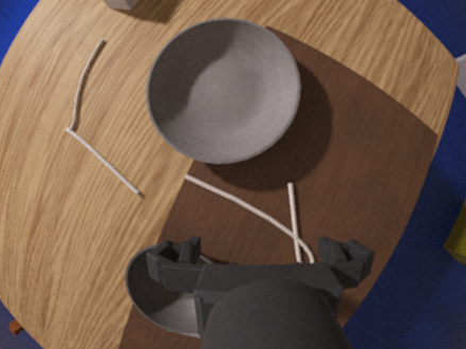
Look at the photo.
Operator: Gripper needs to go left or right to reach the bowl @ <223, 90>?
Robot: Left
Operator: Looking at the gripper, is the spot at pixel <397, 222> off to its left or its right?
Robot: Right
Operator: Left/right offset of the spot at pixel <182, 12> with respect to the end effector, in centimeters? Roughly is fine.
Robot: Left: 10 cm
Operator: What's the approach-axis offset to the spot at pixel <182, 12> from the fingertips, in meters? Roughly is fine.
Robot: 0.10 m
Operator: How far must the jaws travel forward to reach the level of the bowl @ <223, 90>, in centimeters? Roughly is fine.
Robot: 9 cm
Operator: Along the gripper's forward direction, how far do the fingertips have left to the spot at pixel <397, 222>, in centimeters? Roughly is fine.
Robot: 9 cm
